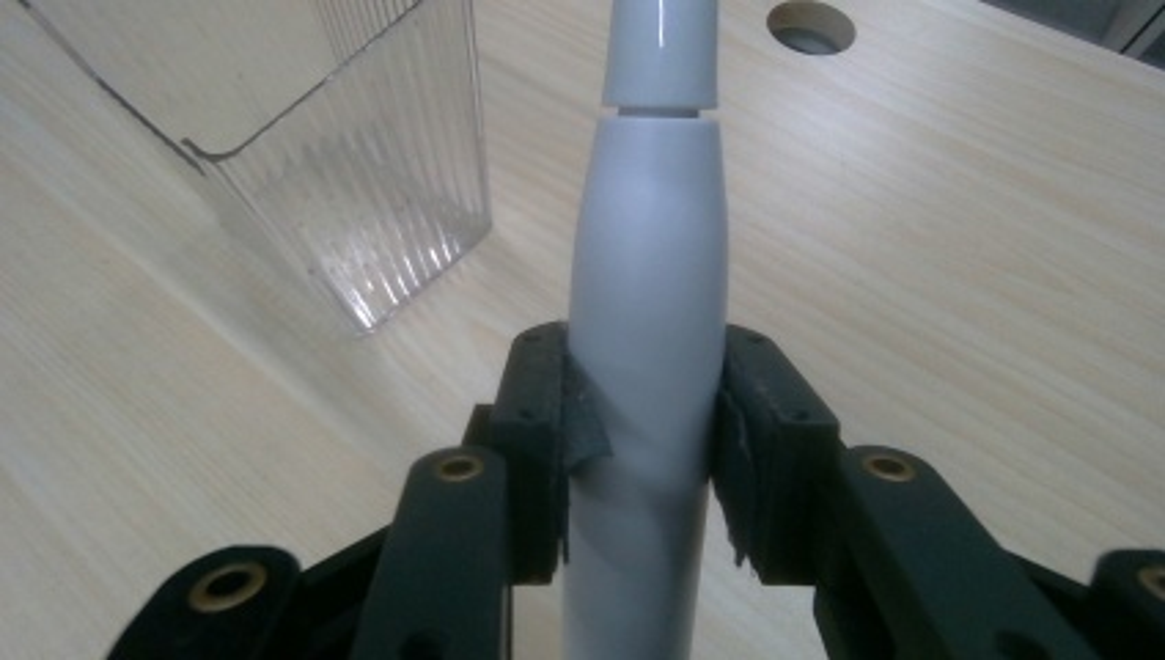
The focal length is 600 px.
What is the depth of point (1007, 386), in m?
0.229
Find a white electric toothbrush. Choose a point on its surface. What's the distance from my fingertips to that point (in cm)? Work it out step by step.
Where the fingertips would meet: at (628, 364), depth ≈ 11.2 cm
White electric toothbrush: at (649, 284), depth ≈ 8.2 cm
Ahead = object depth - fingertip depth = 8.2 - 11.2 = -3.0 cm
Right of the fingertips ≈ 0.0 cm
Down from the fingertips ≈ -1.3 cm
Distance = √(ahead² + right² + down²) = √((-3.0)² + 0.0² + (-1.3)²) = 3.3 cm
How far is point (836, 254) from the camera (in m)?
0.256
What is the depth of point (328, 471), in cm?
21.4
